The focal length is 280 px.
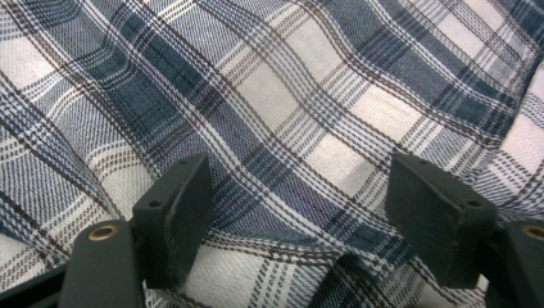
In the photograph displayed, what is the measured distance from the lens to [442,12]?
0.177 metres

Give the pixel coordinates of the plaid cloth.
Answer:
[289,96]
